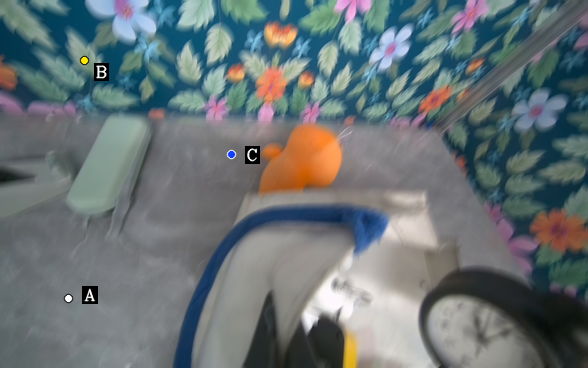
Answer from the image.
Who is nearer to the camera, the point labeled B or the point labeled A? The point labeled A.
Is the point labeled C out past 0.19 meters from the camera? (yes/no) Yes.
